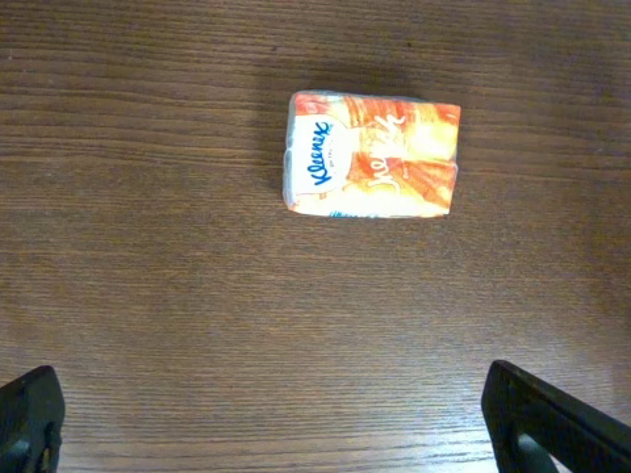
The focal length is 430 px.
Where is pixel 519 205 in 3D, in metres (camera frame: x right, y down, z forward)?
(0.106, -0.016, 0.232)

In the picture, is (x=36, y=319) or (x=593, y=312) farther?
(x=593, y=312)

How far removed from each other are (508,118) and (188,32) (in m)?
0.165

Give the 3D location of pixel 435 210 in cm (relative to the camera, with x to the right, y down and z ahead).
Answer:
(5.4, -1.2, 20.0)

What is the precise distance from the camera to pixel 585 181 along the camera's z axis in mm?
236

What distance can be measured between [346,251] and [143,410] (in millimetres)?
132

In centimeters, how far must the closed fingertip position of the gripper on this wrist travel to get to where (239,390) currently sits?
13.5

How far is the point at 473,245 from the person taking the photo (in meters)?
0.230

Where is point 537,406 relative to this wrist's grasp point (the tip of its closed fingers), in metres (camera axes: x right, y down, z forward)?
(0.050, -0.003, -0.014)

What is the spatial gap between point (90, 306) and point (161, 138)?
0.091 m

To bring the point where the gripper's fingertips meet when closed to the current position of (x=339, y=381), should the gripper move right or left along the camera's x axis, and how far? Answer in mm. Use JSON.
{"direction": "right", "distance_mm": 22}

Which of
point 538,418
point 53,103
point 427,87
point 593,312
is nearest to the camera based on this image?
point 538,418

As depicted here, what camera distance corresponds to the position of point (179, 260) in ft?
0.680

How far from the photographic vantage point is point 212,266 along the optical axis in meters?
0.210

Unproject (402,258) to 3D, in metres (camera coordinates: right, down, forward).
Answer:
(0.044, 0.011, 0.225)

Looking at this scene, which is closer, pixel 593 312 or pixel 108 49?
pixel 108 49

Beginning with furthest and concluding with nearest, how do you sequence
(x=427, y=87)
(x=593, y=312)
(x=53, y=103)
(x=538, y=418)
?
1. (x=593, y=312)
2. (x=427, y=87)
3. (x=53, y=103)
4. (x=538, y=418)

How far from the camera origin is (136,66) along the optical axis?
0.196 meters

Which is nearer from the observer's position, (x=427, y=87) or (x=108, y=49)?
(x=108, y=49)

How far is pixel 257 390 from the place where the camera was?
219 millimetres

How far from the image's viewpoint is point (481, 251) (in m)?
0.231

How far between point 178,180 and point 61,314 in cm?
8.9

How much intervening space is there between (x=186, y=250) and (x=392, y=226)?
0.105 metres

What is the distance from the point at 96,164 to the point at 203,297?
0.272ft

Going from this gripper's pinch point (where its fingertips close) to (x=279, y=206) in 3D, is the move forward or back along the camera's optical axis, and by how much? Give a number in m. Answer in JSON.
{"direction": "forward", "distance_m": 0.118}

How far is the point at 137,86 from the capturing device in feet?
0.647

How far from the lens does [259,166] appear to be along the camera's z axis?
20.9cm
